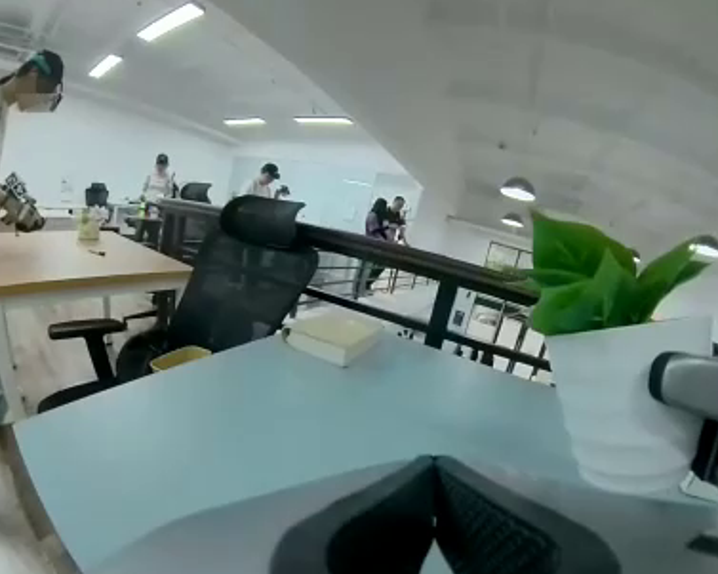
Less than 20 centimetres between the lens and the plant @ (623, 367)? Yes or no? Yes.
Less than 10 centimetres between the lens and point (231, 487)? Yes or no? No.
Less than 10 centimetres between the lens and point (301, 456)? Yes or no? No.
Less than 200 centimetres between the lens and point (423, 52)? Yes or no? No.
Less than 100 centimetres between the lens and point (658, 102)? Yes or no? No.
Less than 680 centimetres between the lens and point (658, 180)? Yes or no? Yes.
